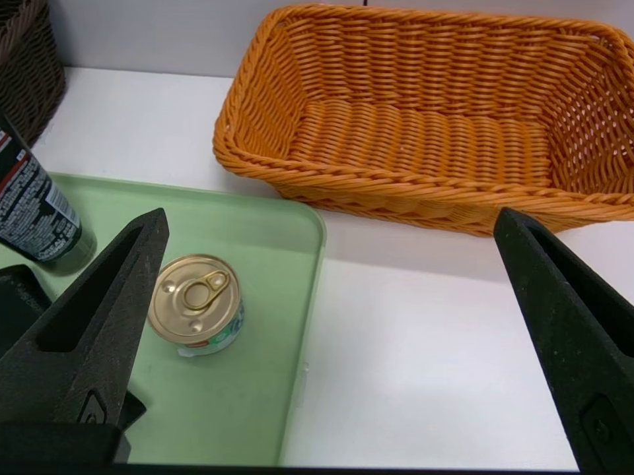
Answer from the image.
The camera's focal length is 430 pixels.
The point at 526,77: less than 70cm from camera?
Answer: yes
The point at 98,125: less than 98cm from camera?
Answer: yes
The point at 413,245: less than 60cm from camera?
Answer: yes
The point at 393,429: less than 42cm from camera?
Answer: yes
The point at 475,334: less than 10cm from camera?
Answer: no
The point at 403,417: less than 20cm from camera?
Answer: no
